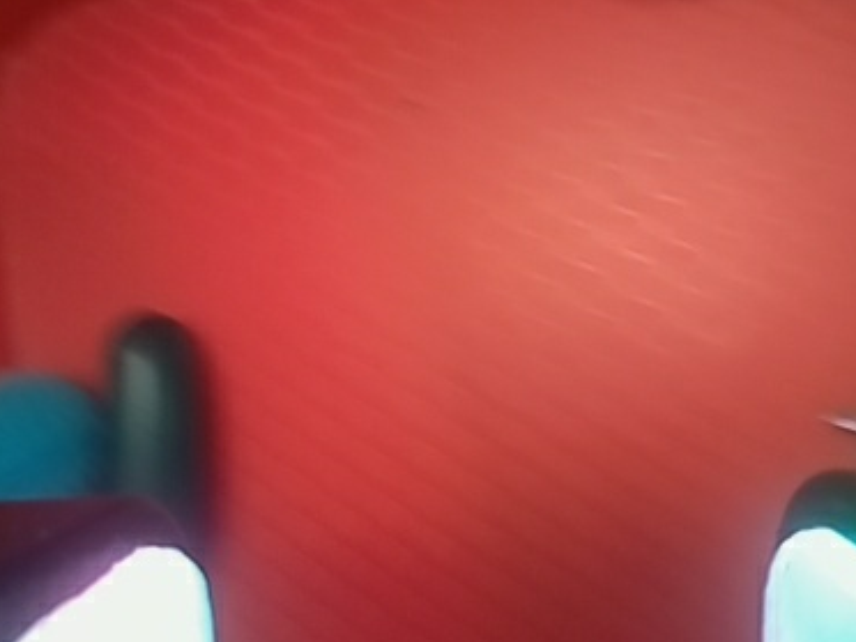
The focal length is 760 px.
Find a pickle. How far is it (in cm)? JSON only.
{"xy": [159, 403], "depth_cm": 18.8}
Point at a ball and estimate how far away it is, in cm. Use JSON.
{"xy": [17, 438], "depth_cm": 18.1}
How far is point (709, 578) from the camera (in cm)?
18.3
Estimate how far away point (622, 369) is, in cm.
19.1
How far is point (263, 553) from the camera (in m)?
0.20
